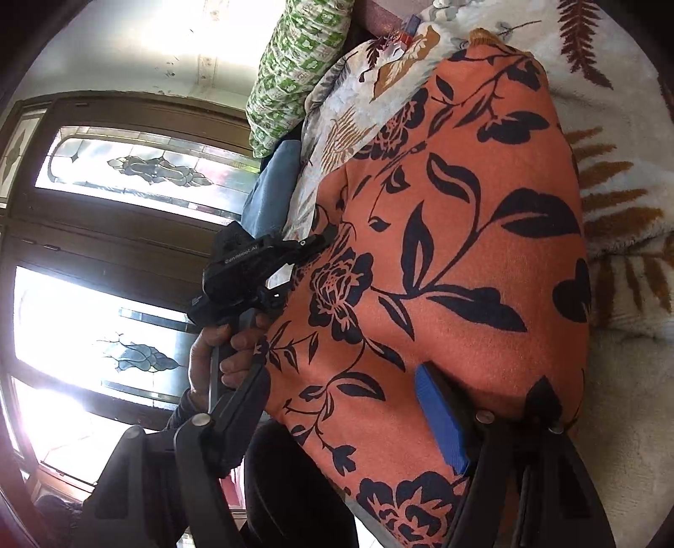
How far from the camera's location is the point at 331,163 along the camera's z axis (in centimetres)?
37.1

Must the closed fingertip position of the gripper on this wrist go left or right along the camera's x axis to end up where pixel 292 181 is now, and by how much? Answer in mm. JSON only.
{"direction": "left", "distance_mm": 112}

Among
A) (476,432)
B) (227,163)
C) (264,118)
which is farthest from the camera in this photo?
(227,163)

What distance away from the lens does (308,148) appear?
0.508 m

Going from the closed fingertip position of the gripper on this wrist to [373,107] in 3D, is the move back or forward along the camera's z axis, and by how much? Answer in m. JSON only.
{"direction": "forward", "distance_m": 0.165}

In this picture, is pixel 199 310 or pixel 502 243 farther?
pixel 199 310

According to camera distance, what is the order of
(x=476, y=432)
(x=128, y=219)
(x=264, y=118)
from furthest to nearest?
(x=128, y=219)
(x=264, y=118)
(x=476, y=432)

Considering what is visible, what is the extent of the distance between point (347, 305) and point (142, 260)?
3.636 feet

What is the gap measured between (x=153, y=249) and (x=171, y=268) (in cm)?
12.2

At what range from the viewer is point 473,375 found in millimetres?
95

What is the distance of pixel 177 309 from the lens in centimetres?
96.0

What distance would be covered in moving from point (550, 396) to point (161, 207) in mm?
1235

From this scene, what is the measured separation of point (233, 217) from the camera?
1.052 metres

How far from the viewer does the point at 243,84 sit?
2.805ft

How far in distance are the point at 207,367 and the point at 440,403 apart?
21.7 cm

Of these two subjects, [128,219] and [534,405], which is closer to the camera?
[534,405]

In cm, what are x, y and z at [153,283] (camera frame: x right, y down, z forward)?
(-81.0, -5.7, 89.9)

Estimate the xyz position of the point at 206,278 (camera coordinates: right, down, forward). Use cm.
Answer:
(-12.4, -1.6, 21.5)

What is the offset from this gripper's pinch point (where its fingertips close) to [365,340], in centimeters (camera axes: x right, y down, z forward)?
(1.3, -1.0, 2.5)

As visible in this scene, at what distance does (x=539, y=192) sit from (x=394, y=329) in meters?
0.101

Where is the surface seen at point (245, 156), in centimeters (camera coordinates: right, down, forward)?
(-45.2, -65.9, 102.4)

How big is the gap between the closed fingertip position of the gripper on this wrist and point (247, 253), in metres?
0.139

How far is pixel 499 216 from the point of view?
93 mm

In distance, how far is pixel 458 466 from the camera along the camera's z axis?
2.61 inches

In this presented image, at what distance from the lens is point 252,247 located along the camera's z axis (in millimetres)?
214

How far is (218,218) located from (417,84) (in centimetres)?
102.9

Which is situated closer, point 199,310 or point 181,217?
point 199,310
